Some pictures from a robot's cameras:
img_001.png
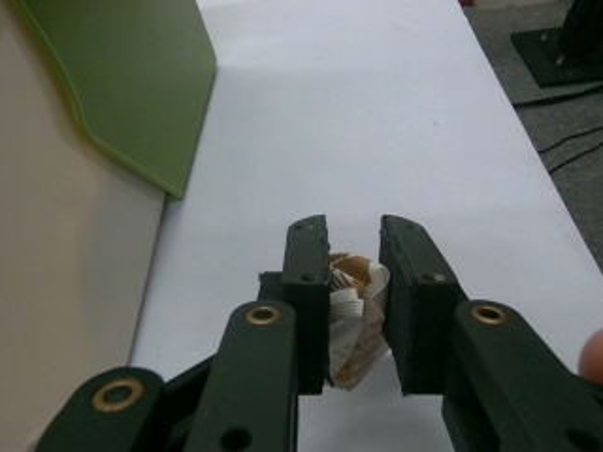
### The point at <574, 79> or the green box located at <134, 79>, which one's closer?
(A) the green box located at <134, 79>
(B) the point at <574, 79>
(A)

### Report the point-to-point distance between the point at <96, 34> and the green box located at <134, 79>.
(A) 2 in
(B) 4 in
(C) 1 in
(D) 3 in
(C)

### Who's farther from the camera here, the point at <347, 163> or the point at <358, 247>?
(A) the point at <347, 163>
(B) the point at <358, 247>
(A)

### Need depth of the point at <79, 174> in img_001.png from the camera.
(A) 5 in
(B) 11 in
(A)

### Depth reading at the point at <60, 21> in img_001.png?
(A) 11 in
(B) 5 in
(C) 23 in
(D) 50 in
(B)

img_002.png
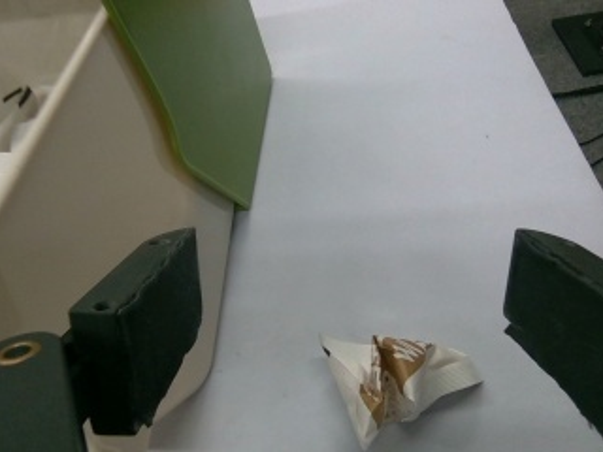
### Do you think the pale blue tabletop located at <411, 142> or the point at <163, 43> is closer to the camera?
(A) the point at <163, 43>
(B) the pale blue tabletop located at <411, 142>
(A)

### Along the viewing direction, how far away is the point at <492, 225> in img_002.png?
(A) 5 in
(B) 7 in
(B)

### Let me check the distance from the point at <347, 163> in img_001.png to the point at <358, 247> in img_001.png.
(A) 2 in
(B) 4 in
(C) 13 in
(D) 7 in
(A)

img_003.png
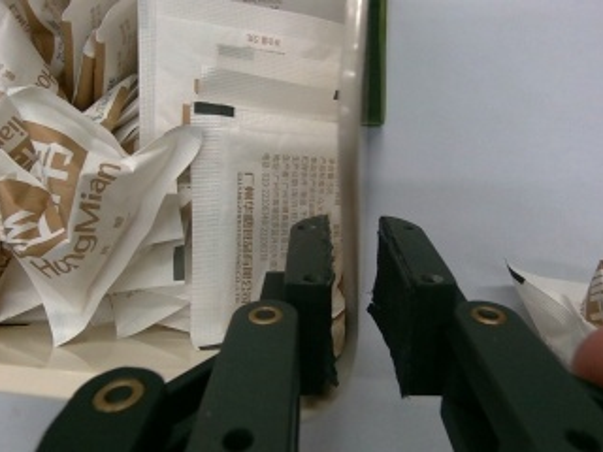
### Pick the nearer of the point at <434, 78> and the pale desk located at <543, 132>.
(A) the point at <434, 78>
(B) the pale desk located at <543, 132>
(B)

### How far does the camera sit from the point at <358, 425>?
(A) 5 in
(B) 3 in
(A)

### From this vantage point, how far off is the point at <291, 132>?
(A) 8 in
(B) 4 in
(B)

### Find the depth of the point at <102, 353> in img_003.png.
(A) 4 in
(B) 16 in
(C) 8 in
(A)

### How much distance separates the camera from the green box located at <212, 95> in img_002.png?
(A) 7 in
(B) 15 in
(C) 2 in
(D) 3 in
(A)

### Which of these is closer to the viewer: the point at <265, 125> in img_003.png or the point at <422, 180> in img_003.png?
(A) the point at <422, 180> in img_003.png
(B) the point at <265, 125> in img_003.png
(B)

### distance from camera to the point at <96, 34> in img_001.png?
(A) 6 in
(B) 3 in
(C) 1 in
(A)

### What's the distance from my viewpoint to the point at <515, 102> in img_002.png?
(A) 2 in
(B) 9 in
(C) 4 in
(B)

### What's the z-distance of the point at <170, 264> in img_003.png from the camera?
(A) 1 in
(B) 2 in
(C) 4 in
(C)

